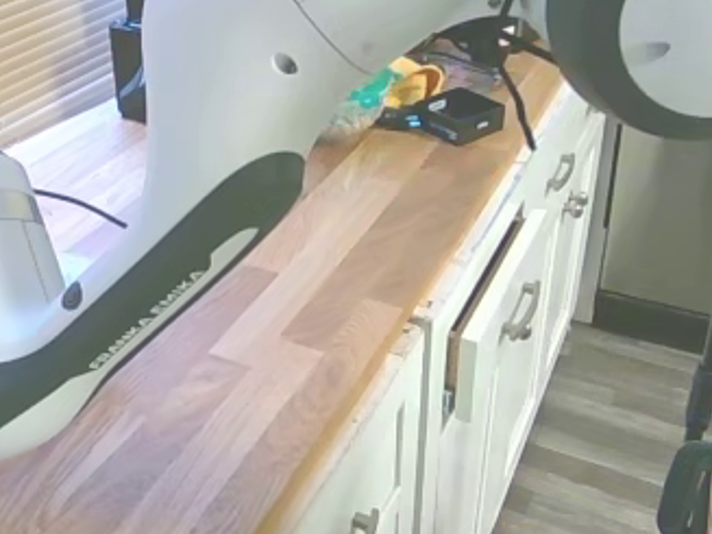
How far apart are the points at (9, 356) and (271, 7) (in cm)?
21.8
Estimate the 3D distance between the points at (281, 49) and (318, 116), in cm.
4.7
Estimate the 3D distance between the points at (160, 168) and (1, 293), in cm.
12.9
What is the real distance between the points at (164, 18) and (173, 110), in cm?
4.0
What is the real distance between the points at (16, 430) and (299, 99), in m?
0.224
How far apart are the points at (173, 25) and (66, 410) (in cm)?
21.4
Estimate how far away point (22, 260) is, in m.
0.468
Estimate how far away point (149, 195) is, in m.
0.390
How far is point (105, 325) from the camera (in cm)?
40.6
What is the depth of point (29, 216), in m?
0.488
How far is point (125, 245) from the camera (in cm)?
40.0
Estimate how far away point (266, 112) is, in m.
0.372
